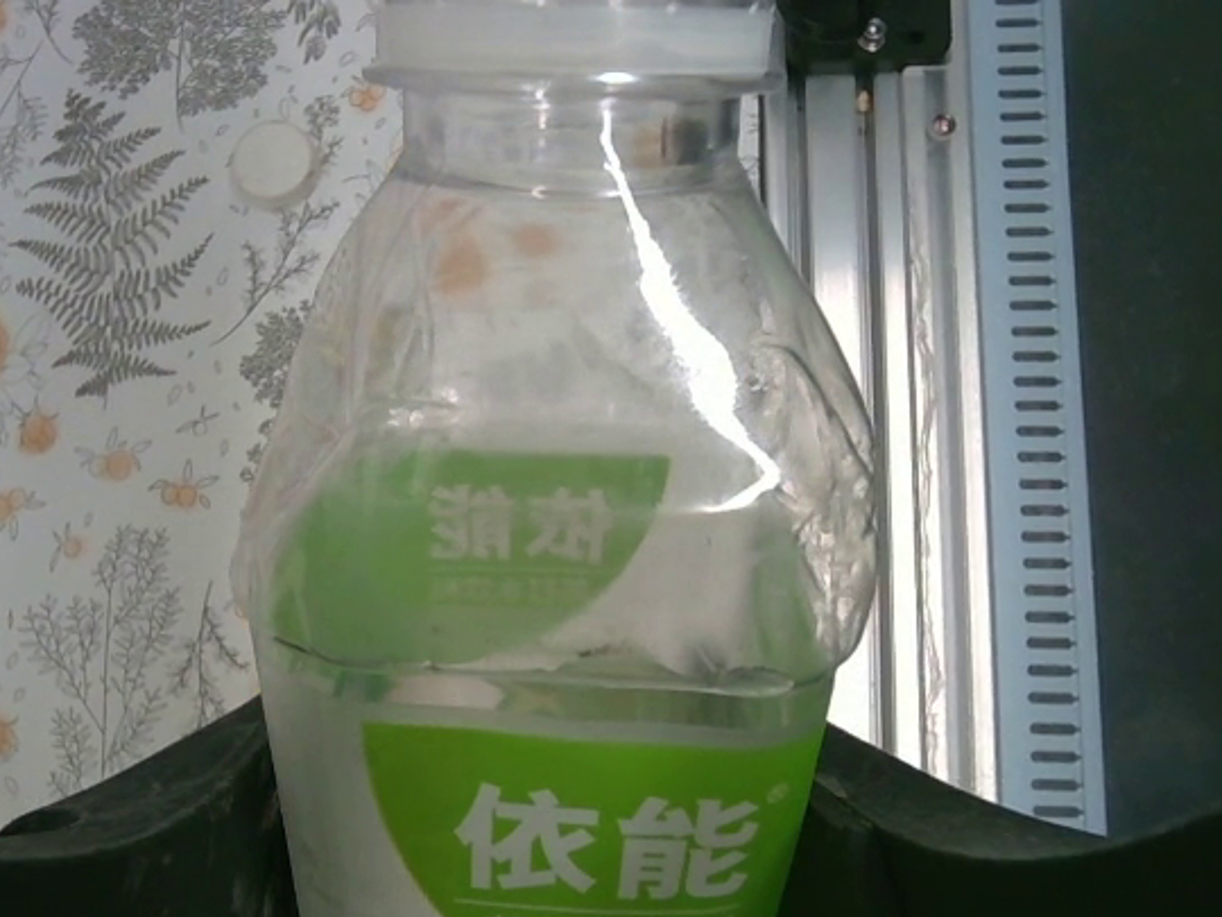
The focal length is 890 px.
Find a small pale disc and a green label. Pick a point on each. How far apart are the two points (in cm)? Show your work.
Small pale disc: pixel (272, 159), depth ≈ 41.9 cm
Green label: pixel (555, 567), depth ≈ 6.8 cm
Offset across the image ≈ 22.1 cm
Depth offset = 41.9 - 6.8 = 35.1 cm
Straight-line distance = sqrt(offset across the image^2 + depth offset^2) = sqrt(22.1^2 + 35.1^2) = 41.5 cm
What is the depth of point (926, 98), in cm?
39.4
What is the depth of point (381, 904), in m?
0.08
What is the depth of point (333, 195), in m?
0.41
